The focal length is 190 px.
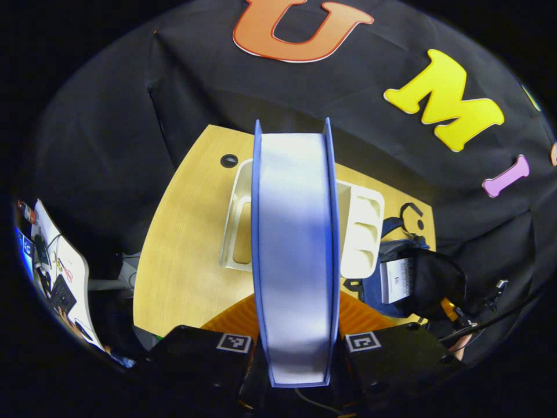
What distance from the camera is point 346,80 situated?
32.0cm

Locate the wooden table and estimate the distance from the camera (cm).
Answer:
(187, 255), 41.7 cm

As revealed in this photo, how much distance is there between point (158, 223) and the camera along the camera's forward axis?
42.3cm

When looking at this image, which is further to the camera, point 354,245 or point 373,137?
point 373,137

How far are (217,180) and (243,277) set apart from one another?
1.036 ft

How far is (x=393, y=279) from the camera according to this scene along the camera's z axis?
45.4cm

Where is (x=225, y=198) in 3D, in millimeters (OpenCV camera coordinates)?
(-150, -34, 501)

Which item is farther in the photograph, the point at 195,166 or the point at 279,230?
the point at 195,166

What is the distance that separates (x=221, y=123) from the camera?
567 millimetres

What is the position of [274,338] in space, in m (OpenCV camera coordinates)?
(-0.005, 0.082, 0.079)

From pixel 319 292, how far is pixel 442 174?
28.18 inches

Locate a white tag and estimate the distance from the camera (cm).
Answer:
(397, 280), 45.4 cm

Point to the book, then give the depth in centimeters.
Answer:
[295,255], 8.9 centimeters

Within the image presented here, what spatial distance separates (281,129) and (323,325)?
587 mm

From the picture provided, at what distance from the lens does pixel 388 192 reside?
2.127ft

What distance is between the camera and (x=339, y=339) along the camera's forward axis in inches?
2.72

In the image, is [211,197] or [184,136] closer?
[211,197]

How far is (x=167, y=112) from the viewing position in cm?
52.3

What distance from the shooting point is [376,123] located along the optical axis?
1.351 feet

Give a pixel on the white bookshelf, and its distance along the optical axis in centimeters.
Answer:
(361, 229), 37.9 centimeters

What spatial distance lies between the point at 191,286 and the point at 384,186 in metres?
0.780
